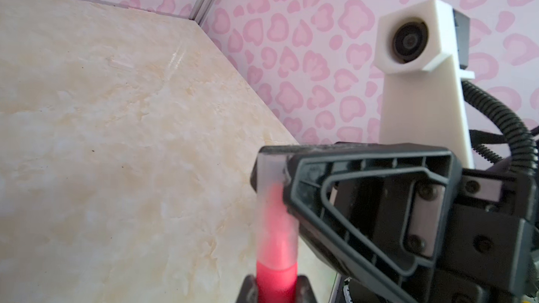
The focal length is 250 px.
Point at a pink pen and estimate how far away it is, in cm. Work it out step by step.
Location: (282, 293)
Edge pixels: (257, 262), (297, 262)
Size in pixels = 297 - 257 = 40 px
Actual size ~ 1.3 cm
Depth = focal length * actual size / size in pixels = 250 * 1.3 / 40 = 8.1 cm
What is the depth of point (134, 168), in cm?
35.2
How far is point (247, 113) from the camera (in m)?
0.634
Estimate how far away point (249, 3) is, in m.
0.739
